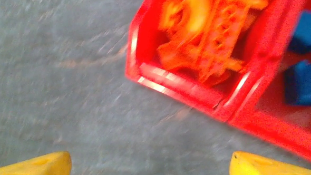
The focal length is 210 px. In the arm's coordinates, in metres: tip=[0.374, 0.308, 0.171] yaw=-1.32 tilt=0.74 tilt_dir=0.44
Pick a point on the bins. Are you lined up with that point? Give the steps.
Bins: at (136, 67)
Where the gripper would land if lowered vertically: (173, 149)
Offset right in the image ≈ -0.033 m
Offset up in the image ≈ 0.085 m
Image right, in the arm's axes = (cos(yaw), sin(yaw)) = (cos(-1.32), sin(-1.32)) = (0.248, -0.969)
Image up, in the arm's axes = (-sin(yaw), cos(yaw)) = (0.969, 0.248)
Move = offset right * image right + offset up * image up = -0.033 * (0.248, -0.969) + 0.085 * (0.969, 0.248) = (0.074, 0.053) m
Goal = tip + move = (0.374, 0.308) + (0.074, 0.053) = (0.448, 0.361) m
Length of the move = sqrt(0.074^2 + 0.053^2) = 0.091 m
Lined up (within 0.02 m)? 0.091 >= 0.02, so no
